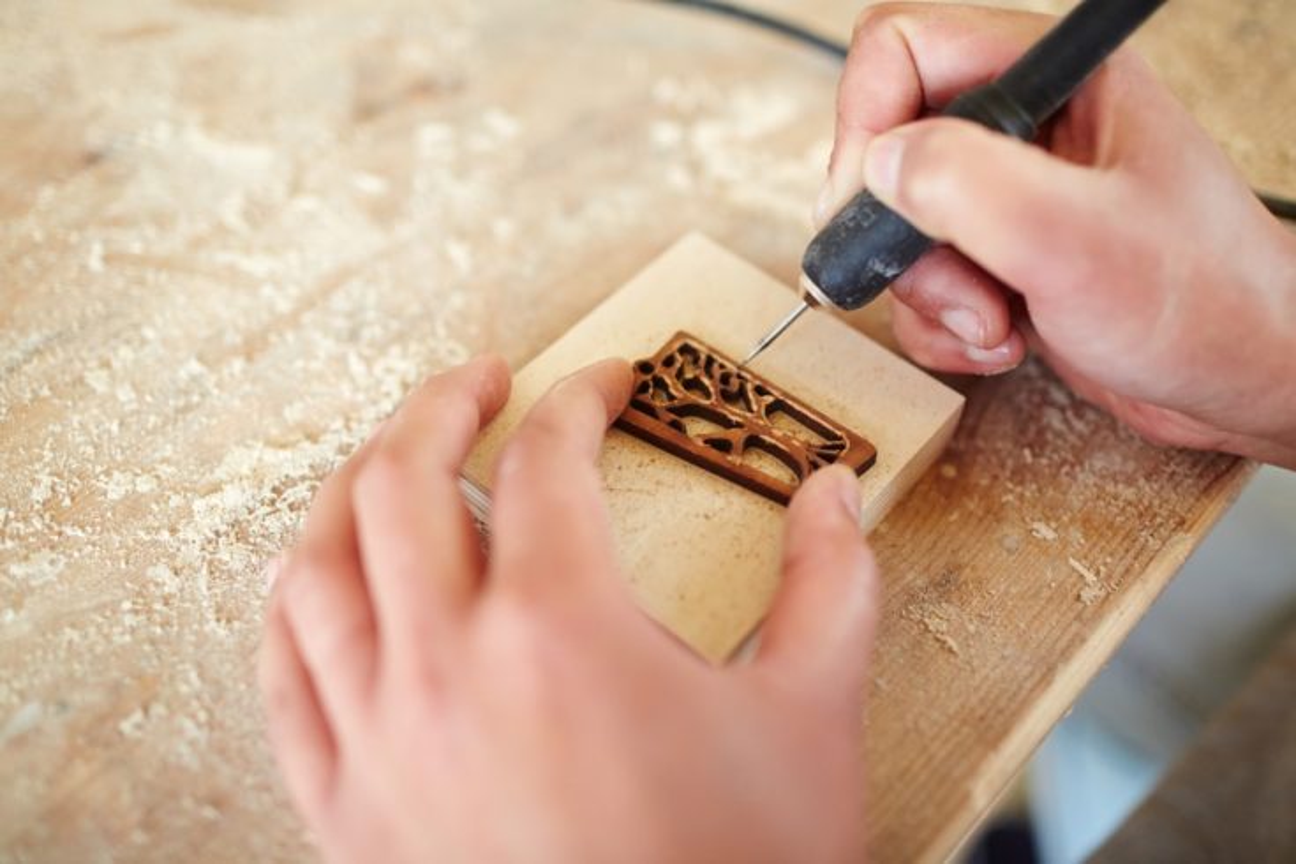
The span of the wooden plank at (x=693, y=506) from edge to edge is 77 mm.
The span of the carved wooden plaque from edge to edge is 24 mm.
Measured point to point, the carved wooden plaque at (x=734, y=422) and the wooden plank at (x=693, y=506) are 24 mm apart.
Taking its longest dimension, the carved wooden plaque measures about 55 mm.
